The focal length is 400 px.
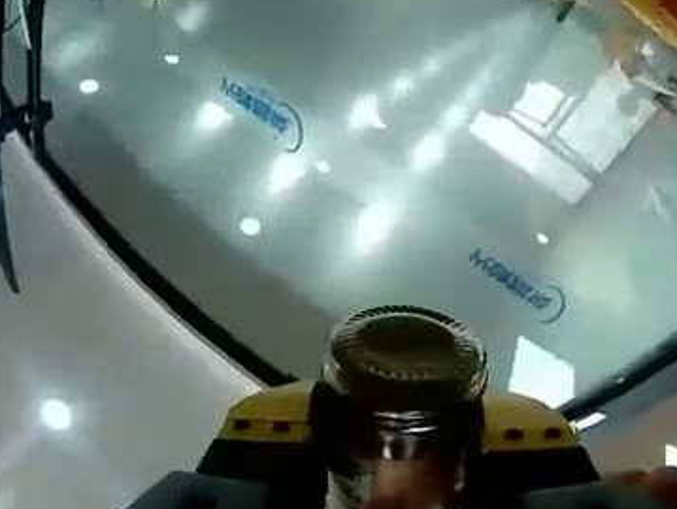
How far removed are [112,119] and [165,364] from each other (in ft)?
2.993

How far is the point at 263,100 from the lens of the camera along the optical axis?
0.803 metres

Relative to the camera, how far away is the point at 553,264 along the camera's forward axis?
698 millimetres

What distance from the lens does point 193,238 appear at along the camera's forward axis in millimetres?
1234

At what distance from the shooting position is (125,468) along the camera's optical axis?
1222mm

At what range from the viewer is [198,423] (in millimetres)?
1375

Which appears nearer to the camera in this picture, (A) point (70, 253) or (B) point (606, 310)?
(B) point (606, 310)

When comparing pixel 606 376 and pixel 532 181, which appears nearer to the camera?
pixel 532 181

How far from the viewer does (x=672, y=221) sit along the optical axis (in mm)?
532

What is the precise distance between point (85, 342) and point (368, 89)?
1.434 metres

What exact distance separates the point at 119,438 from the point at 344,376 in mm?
1612

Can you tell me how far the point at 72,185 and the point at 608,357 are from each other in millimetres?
2153

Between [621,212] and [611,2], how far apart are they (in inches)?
14.40

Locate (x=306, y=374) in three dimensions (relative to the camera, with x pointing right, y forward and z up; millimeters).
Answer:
(-121, 1374, -426)

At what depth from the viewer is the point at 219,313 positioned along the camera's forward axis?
1.429 metres

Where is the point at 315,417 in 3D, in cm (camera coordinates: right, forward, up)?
(-0.6, 9.1, -3.9)

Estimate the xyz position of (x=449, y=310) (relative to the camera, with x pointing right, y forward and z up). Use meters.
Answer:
(0.251, 0.886, -0.132)

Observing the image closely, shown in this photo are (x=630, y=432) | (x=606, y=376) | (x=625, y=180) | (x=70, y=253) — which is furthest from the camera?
(x=70, y=253)

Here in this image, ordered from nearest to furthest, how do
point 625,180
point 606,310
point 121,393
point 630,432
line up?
point 625,180, point 606,310, point 630,432, point 121,393

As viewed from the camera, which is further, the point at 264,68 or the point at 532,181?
the point at 264,68

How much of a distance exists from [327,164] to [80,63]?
106.9 centimetres

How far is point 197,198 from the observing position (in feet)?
3.639

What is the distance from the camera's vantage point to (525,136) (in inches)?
23.26
